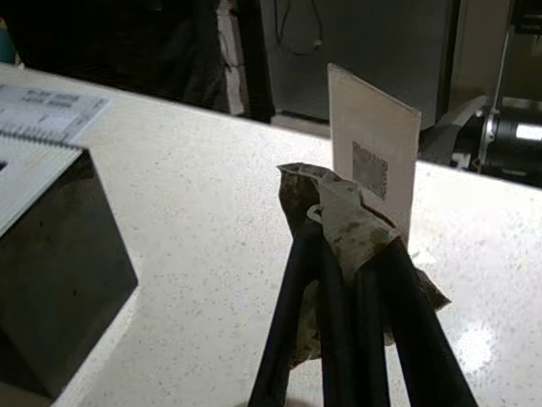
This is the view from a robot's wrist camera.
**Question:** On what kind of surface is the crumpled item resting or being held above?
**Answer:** It is at a pale, speckled tabletop or counter.

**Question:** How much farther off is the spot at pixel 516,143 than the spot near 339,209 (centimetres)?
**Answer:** 116.1

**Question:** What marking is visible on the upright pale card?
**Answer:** A dark, square, QR-like code

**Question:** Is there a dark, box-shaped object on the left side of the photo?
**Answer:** Yes, a dark, box-shaped object is on the left side.

